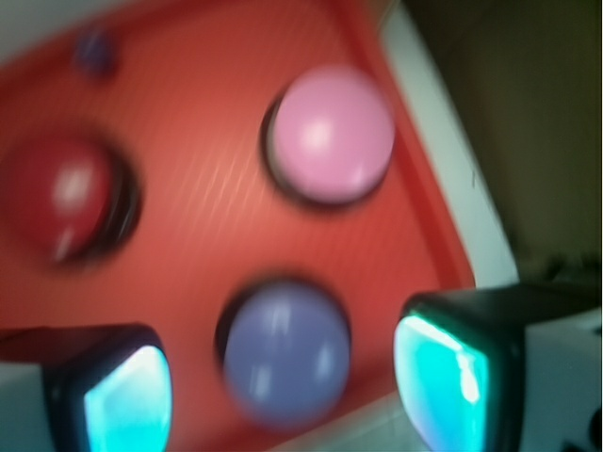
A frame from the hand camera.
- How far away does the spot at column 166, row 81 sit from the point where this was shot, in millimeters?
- 206 mm
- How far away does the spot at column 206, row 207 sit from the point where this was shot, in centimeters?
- 20.4 cm
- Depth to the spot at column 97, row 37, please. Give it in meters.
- 0.193 m
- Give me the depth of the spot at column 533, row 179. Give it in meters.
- 0.196 m
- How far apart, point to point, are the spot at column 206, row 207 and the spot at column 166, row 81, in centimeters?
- 9.1 cm
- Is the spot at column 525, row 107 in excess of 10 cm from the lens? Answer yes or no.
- Yes
